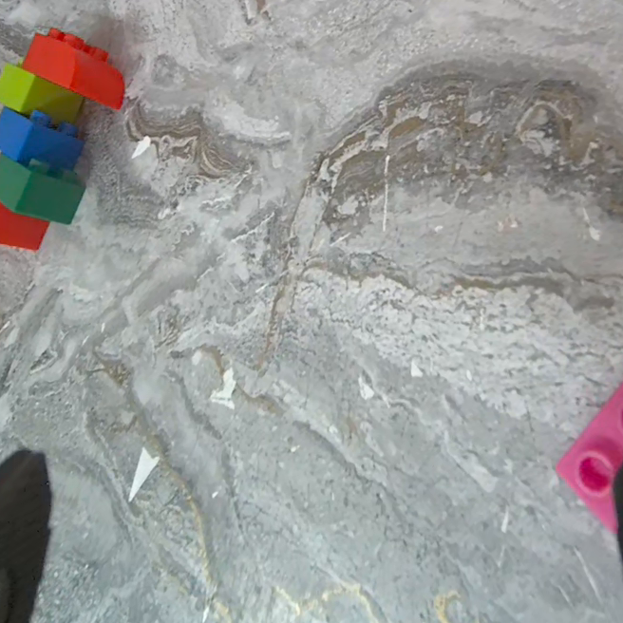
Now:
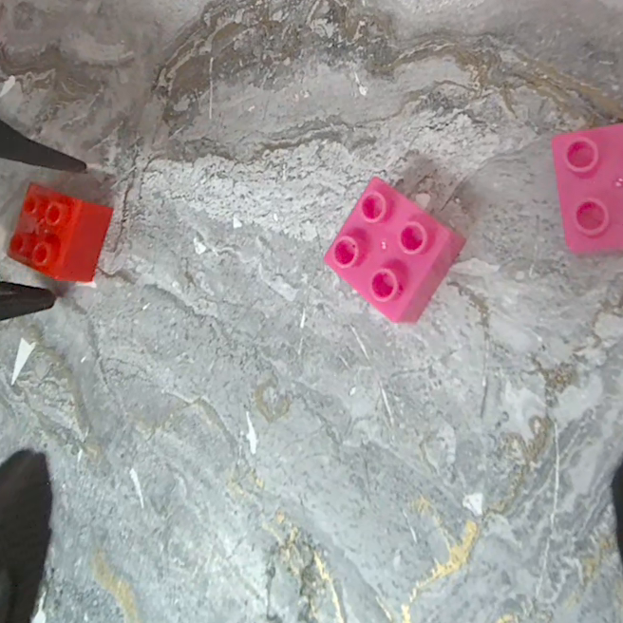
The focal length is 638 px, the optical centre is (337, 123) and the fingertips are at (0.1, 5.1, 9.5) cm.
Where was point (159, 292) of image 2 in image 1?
[311, 434]
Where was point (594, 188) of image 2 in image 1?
out of view
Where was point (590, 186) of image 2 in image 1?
out of view
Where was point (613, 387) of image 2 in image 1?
out of view
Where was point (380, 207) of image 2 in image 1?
out of view
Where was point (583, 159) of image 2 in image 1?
out of view
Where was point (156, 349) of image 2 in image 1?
[305, 506]
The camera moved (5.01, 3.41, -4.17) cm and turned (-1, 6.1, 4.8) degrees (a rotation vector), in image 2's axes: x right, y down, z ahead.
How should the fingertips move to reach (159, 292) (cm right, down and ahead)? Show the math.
In image 1: (311, 434)
Lens distortion: small
Corrected for the turn = (311, 434) rotated by (1, -6.1, -4.8) degrees = (269, 427)
Parallax in y = 427 - 292 = 135 px
Pixels from centre = 427 - 123 = 304 px
Depth = (focal length * move down - pixels from centre * move ahead) / parallax = (638 * 3.41 - 304 * (-4.17)) / 135 = (2175.58 - (-1267.68)) / 135 = 3443.26 / 135 = 25.5 cm
Right of the camera: about -7.2 cm
Down from the camera: about 6.3 cm
From the fingertips = (right, down, depth) - fingertips = (-7.2, 6.3, 25.5) - (0.1, 5.1, 9.5) = (-7.3, 1.2, 16.0) cm
Between the fingers? no
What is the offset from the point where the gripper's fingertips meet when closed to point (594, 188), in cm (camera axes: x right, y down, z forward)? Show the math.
In image 1: out of view, so can't triangulate
Estimated depth: about 18.2 cm
Right of the camera: about 7.4 cm
Down from the camera: about 1.7 cm
From the fingertips = (right, down, depth) - fingertips = (7.4, 1.7, 18.2) - (0.1, 5.1, 9.5) = (7.3, -3.4, 8.7) cm
Between the fingers? no
